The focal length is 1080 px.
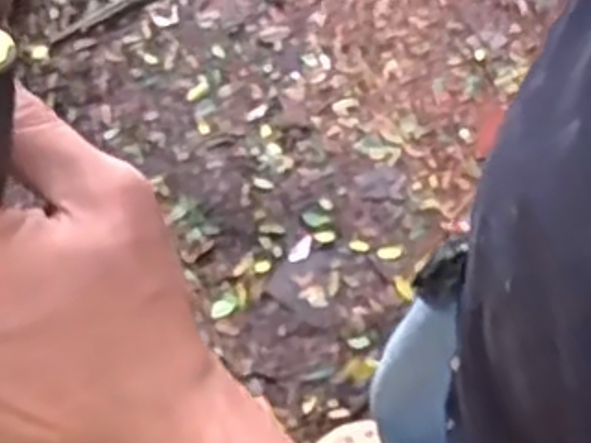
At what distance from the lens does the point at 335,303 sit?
1.538 meters

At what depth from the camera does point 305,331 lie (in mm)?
1520

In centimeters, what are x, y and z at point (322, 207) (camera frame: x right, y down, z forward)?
(4.0, -2.2, 160.5)

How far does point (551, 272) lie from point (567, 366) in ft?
0.099

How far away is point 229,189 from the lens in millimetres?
1609

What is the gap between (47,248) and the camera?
31.0cm

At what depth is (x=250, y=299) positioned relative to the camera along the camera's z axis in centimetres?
154.5

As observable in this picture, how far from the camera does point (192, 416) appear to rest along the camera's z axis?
0.325 metres

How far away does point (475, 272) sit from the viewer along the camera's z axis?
41.1 cm

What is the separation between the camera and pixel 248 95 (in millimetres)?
1698

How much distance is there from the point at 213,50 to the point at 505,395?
4.567 feet

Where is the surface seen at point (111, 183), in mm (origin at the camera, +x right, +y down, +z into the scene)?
(-56, -12, 331)

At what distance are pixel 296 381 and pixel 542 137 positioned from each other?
115.9 centimetres

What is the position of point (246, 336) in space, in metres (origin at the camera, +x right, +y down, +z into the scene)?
(-0.067, 0.157, 1.520)

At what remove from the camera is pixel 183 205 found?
1596 millimetres
